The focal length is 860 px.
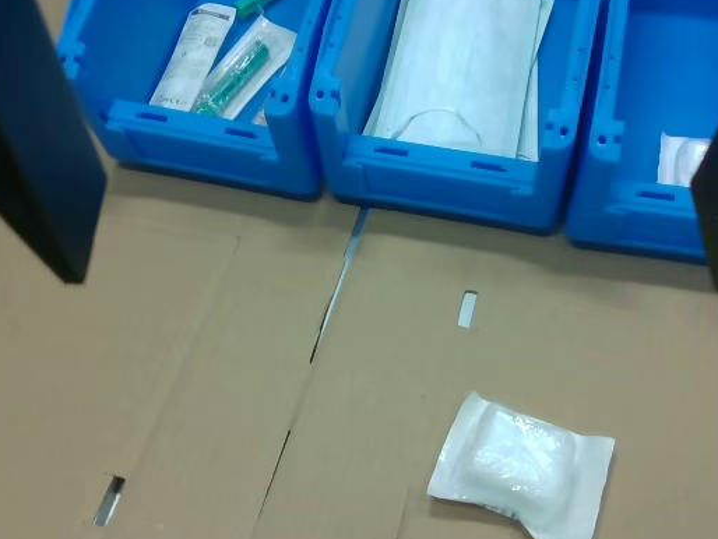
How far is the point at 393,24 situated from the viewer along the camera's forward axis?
2.073ft

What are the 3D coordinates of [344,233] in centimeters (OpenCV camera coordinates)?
(-1.0, -2.4, 56.7)

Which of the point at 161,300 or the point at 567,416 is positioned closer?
the point at 567,416

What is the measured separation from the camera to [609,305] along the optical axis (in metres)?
0.52

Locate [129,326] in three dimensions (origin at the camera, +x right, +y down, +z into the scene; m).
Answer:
(-0.141, 0.035, 0.533)

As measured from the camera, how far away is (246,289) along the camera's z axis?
1.787ft

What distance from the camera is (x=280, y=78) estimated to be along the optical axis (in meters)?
0.50

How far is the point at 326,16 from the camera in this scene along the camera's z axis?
1.711 feet

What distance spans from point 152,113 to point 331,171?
0.12 m

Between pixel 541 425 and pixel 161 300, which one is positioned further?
pixel 161 300

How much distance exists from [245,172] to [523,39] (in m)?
0.22

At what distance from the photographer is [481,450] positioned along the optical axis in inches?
17.18

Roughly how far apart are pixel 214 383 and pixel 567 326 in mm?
213

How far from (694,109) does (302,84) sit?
0.906 feet

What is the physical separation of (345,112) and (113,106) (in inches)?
6.25

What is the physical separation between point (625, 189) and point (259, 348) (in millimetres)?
234

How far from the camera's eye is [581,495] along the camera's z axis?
0.45 m

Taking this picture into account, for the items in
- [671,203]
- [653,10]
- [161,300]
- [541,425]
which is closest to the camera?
[541,425]

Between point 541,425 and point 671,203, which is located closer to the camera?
point 541,425

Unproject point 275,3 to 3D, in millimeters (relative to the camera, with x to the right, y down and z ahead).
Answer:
(-65, -208, 680)

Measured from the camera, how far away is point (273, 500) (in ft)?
1.51

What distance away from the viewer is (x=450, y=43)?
614mm

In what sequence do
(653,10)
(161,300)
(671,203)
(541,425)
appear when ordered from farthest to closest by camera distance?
1. (653,10)
2. (161,300)
3. (671,203)
4. (541,425)
